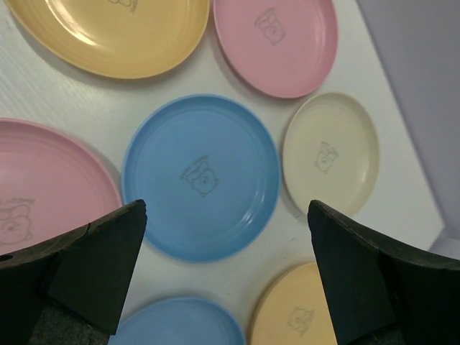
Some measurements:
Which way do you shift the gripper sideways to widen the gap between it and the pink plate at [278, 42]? left
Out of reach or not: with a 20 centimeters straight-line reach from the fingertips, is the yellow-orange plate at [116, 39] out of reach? yes
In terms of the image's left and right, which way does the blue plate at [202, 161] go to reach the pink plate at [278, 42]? right
